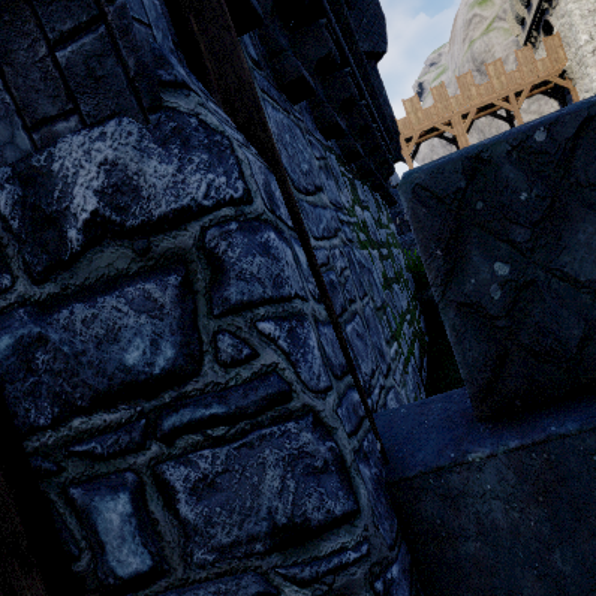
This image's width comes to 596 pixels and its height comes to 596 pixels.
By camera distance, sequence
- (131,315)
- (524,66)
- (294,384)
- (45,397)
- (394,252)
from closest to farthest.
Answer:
(294,384) < (131,315) < (45,397) < (394,252) < (524,66)

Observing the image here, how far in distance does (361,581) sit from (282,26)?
3353 mm

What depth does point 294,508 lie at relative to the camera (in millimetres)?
1317

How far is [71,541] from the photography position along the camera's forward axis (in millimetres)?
1540

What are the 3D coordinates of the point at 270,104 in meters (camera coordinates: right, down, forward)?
(-0.14, -1.10, 2.85)

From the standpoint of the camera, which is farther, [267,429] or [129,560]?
[129,560]

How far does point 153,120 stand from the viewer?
1.37m

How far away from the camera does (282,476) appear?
1.32m

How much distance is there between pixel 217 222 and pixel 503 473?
1.16 m

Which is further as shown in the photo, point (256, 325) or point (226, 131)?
point (226, 131)

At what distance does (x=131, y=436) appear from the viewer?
1.45 m

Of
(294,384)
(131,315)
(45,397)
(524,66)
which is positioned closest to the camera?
(294,384)

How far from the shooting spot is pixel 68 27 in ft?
4.54

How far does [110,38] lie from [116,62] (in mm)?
58

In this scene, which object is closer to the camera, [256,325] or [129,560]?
[256,325]

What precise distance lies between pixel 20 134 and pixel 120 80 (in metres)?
0.34

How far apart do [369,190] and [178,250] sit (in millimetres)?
5587

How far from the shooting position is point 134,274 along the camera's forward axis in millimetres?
1411

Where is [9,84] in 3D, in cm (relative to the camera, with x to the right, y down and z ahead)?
(-77, -58, 146)

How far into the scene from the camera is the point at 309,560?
131 cm

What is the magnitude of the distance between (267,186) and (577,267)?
109 centimetres

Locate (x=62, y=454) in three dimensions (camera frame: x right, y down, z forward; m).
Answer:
(-0.70, 0.48, 1.53)

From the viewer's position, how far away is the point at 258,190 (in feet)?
4.59
